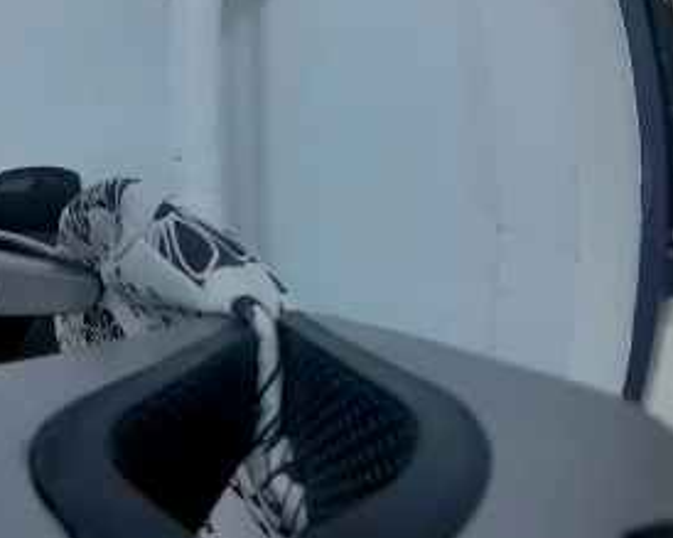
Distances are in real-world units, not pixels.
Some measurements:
- what is distance between point (222, 141) and point (92, 305)
- 610 mm
- What's the distance to point (578, 190) from the camera position?
- Close to 333 mm.
- the depth at point (25, 180)?
- Close to 775 mm.
- Which is at less depth: point (47, 109) or point (281, 28)?
- That's point (281, 28).
- distance camera point (246, 116)
- Close to 955 mm.
- Is the separation between point (92, 305) and the camera under 340 mm?
- Yes
- What depth would a depth sensor at the camera report for point (222, 141)?
- Approximately 729 mm.
